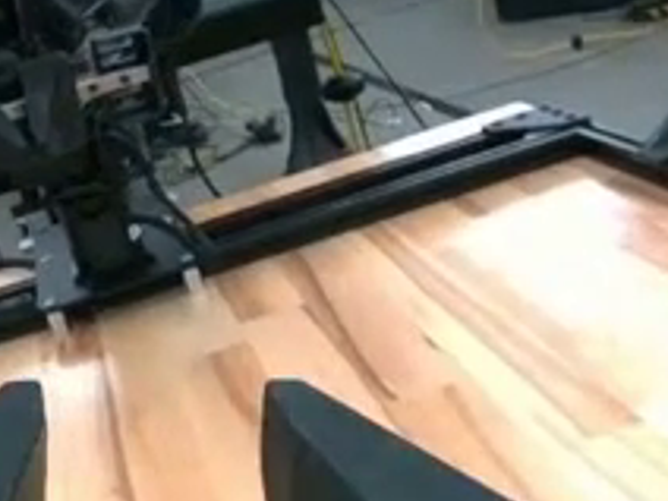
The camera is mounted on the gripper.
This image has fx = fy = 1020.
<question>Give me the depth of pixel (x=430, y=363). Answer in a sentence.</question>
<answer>The distance between the lens and pixel (x=430, y=363) is 0.580 m.</answer>
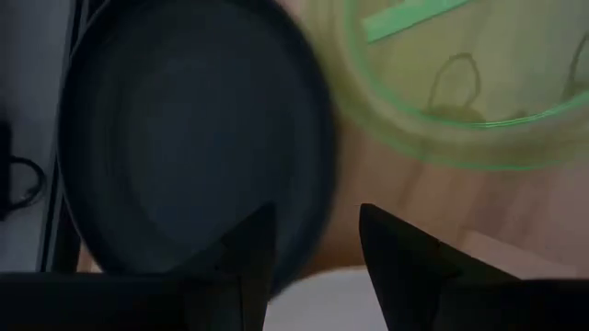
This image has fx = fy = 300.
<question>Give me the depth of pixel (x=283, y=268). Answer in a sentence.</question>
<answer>The distance between the lens and pixel (x=283, y=268) is 0.166 m.</answer>
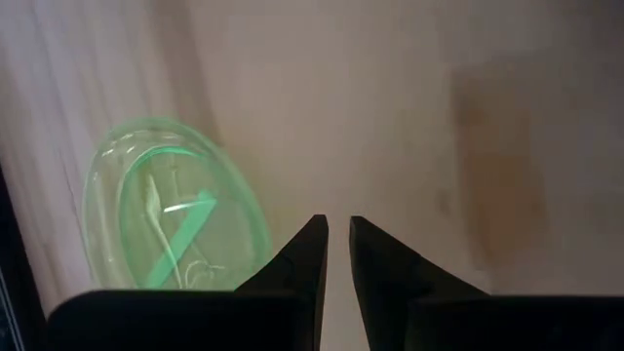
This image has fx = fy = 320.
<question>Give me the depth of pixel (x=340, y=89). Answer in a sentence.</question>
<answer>The distance between the lens and pixel (x=340, y=89) is 0.132 m.</answer>
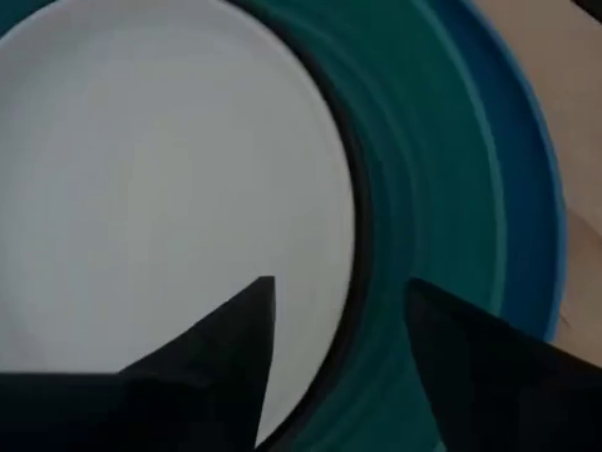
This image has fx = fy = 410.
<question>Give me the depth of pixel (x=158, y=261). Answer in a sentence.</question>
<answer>The distance between the lens and pixel (x=158, y=261) is 0.197 m.</answer>
